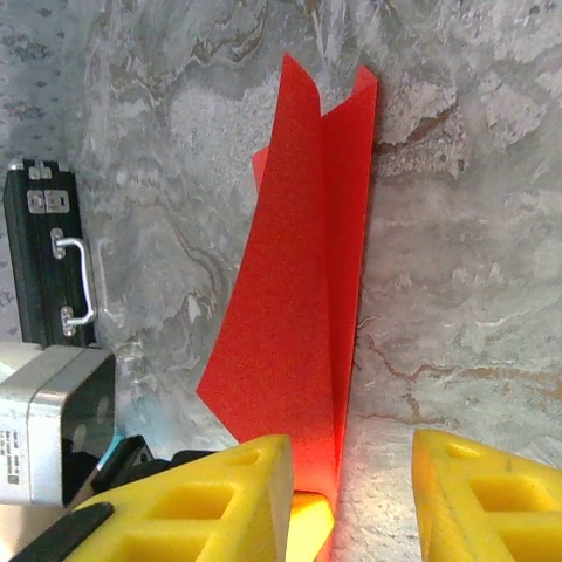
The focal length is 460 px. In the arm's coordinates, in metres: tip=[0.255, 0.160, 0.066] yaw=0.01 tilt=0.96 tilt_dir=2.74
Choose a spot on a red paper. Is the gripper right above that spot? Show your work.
Red paper: pixel (308, 157)
Where the gripper would land: (502, 396)
Offset right in the image ≈ -0.066 m
Offset up in the image ≈ 0.072 m
Image right, in the arm's axes = (cos(yaw), sin(yaw)) = (cos(0.01), sin(0.01)) = (1.000, 0.010)
Image up, in the arm's axes = (-sin(yaw), cos(yaw)) = (-0.010, 1.000)
Move = offset right × image right + offset up × image up = -0.066 × (1.000, 0.010) + 0.072 × (-0.010, 1.000) = (-0.067, 0.071) m
Goal = tip + move = (0.255, 0.160) + (-0.067, 0.071) = (0.188, 0.231) m
Length of the move = √((-0.067)² + 0.071²) = 0.098 m
Lined up (within 0.02 m)? 0.098 ≥ 0.02, so no
